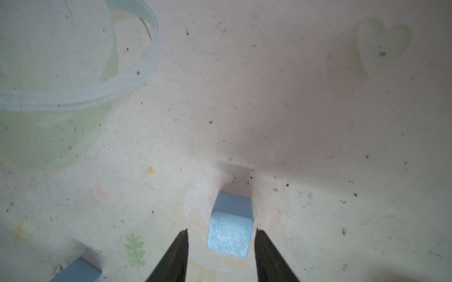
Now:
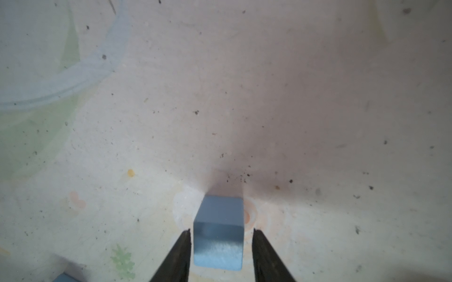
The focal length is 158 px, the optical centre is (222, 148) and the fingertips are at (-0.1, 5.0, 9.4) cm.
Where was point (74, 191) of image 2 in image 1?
[99, 183]
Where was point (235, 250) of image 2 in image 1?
[244, 239]
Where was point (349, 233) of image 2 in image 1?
[336, 234]
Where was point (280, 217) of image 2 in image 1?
[277, 216]
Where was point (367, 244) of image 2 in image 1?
[352, 244]
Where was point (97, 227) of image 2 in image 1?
[116, 216]
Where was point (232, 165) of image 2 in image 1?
[237, 168]
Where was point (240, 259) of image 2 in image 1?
[246, 248]
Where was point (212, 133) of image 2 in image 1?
[223, 140]
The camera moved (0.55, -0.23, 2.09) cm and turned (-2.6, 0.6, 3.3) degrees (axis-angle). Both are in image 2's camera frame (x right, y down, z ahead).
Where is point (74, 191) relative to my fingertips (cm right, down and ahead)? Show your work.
In image 1: (99, 183)
Lens distortion: small
With the camera's turn undone = (99, 183) rotated by (2.6, -0.6, -3.3) degrees = (100, 183)
Disparity in x = 100 - 74 = 26 px
Pixels from centre = 100 - 222 = -122 px
Depth = (focal length * move right - pixels from centre * move ahead) / disparity = (158 * 0.55 - (-122) * 2.09) / 26 = (86.9 - (-254.98)) / 26 = 341.88 / 26 = 13.1 cm
Right of the camera: about -12.2 cm
Down from the camera: about 3.3 cm
From the fingertips = (right, down, depth) - fingertips = (-12.2, 3.3, 13.1) - (-0.1, 5.0, 9.4) = (-12.1, -1.7, 3.7) cm
Between the fingers? no
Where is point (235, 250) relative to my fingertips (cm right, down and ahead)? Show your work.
In image 1: (244, 239)
Lens distortion: small
With the camera's turn undone = (244, 239) rotated by (2.6, -0.6, -3.3) degrees = (247, 228)
Disparity in y = 228 - 250 = -22 px
Pixels from centre = 228 - 148 = 80 px
Depth = (focal length * move down - pixels from centre * move ahead) / disparity = (158 * (-0.23) - 80 * 2.09) / (-22) = (-36.34 - 167.2) / (-22) = -203.54 / (-22) = 9.3 cm
Right of the camera: about 0.8 cm
Down from the camera: about 5.5 cm
From the fingertips = (right, down, depth) - fingertips = (0.8, 5.5, 9.3) - (-0.1, 5.0, 9.4) = (0.9, 0.5, -0.1) cm
Between the fingers? yes
